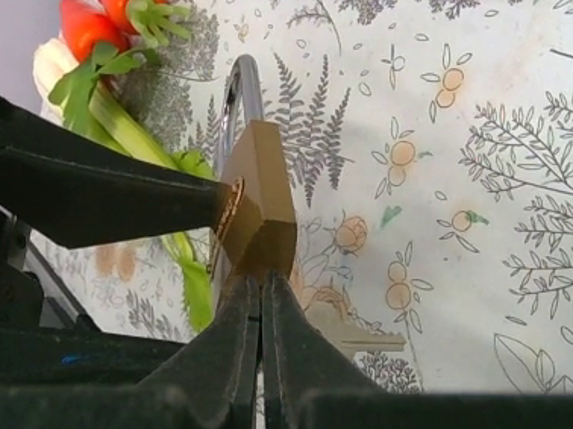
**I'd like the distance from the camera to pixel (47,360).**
~5.8 inches

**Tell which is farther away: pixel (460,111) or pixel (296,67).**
pixel (296,67)

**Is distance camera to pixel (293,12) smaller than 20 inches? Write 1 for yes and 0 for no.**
1

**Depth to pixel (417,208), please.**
~9.8 inches

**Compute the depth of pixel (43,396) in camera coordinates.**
~1.4 inches

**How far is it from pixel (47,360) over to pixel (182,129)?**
~10.8 inches

